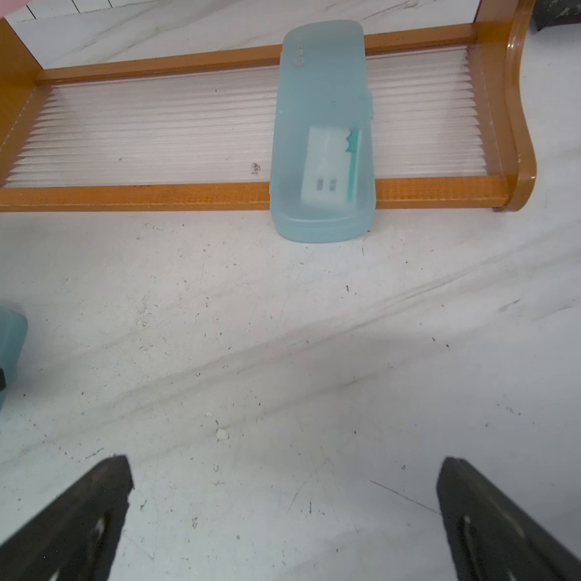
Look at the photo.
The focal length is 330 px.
1. Quick check: fingertips to the blue case @ (x=324, y=198), along the approach axis, how far?
[A] 78 cm
[B] 37 cm
[C] 167 cm
[D] 17 cm
D
2. is the gripper right of the blue case @ (x=324, y=198)
[A] Yes
[B] No
B
